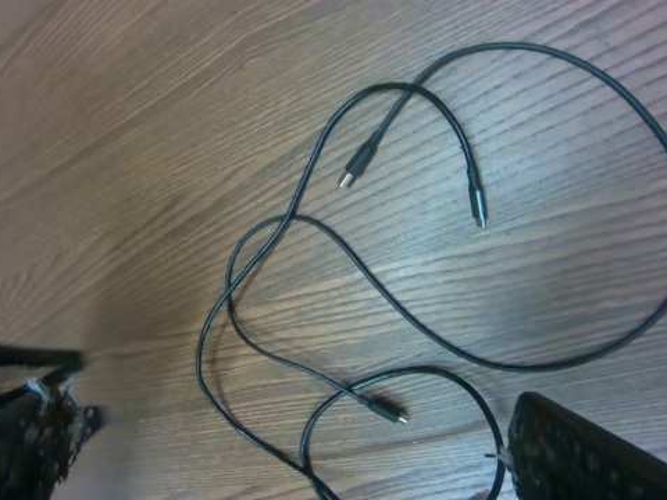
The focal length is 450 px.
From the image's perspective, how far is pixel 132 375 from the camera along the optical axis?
1.521ft

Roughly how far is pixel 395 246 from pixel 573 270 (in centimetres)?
12.1

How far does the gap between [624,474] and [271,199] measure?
34.3 cm

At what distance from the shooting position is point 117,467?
0.48 metres

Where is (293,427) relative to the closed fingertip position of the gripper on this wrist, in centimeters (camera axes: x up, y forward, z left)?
(-12.3, 30.5, 2.8)

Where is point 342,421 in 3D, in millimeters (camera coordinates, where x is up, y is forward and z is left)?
(-145, 383, -7)

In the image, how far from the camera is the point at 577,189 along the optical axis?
1.013 feet

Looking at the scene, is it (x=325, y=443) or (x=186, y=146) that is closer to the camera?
(x=325, y=443)

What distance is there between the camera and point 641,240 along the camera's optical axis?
29.9 centimetres

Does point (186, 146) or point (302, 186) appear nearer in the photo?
point (302, 186)

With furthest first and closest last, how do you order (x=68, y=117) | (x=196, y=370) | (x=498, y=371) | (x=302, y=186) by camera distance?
(x=68, y=117)
(x=196, y=370)
(x=302, y=186)
(x=498, y=371)

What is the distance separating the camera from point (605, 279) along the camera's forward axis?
308 mm

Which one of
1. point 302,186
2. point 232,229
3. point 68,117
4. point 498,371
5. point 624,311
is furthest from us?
point 68,117

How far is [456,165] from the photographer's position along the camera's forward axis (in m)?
0.33

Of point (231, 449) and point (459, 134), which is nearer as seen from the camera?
point (459, 134)

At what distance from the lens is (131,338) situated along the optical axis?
46.0 centimetres

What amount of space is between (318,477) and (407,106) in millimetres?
319

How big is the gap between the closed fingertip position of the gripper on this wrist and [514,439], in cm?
4.7

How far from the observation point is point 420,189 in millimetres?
344

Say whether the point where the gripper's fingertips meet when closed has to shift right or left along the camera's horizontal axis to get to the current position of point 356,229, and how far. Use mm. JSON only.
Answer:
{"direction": "right", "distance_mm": 25}

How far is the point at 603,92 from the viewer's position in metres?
0.30

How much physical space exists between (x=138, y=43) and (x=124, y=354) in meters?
0.32

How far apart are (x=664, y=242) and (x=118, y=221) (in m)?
0.46

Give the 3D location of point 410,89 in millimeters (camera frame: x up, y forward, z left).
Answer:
(119, 338, -56)

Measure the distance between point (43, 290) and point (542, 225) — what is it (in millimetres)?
523

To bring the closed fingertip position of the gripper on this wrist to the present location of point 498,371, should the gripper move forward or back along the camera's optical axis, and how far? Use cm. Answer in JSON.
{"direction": "forward", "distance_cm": 24.1}

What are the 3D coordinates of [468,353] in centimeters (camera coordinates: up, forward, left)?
(-7.6, 34.2, -9.9)
